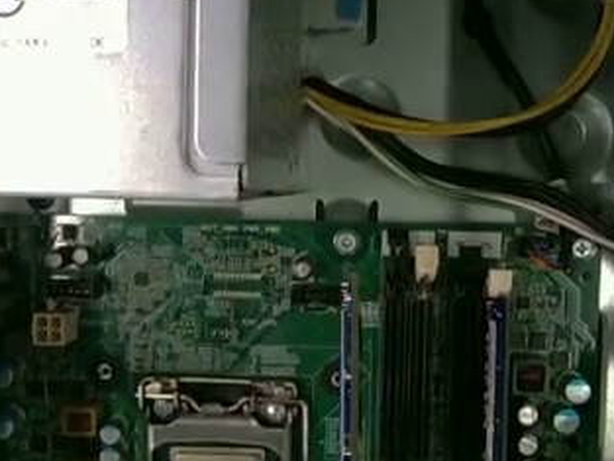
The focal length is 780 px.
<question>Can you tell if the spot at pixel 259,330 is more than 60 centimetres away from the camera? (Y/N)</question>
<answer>N</answer>
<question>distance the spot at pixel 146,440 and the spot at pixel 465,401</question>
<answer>Straight line: 10.1 centimetres.</answer>
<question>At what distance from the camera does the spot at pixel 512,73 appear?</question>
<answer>Somewhere near 24.6 centimetres.</answer>
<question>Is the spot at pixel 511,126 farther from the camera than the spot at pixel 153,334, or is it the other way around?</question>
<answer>That would be the spot at pixel 153,334.</answer>
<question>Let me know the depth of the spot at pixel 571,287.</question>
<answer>Roughly 24.1 centimetres.</answer>
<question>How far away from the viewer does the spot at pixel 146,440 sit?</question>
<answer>Around 24.8 centimetres.</answer>
